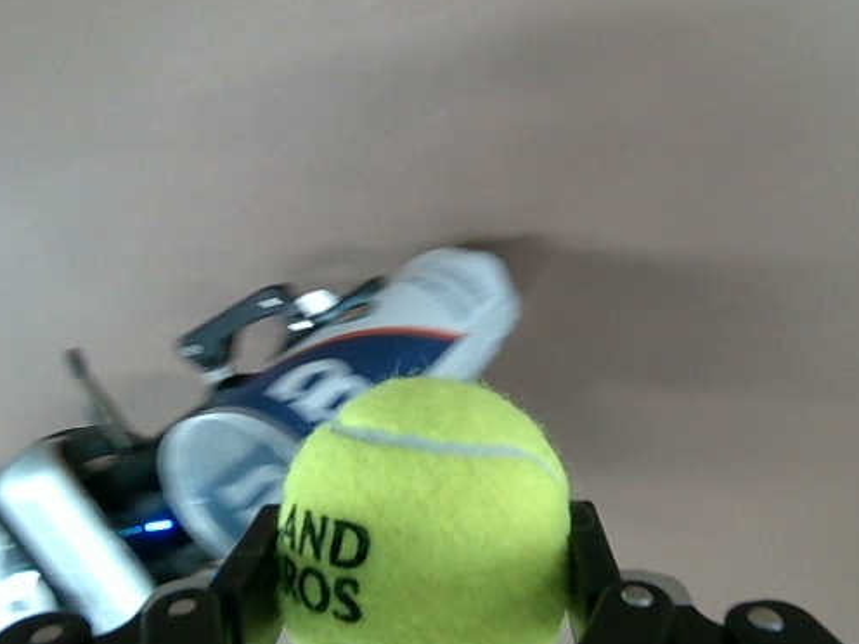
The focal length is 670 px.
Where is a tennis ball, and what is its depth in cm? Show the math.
Pixel: (423, 515)
Endpoints: (279, 537), (567, 537)
Size in the image = 567 - 279 = 288 px
Actual size: about 5.6 cm
Distance = focal length * actual size / size in the image = 670 * 5.6 / 288 = 13.0 cm
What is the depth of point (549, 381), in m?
0.427
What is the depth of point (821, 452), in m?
0.372
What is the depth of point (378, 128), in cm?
40.7
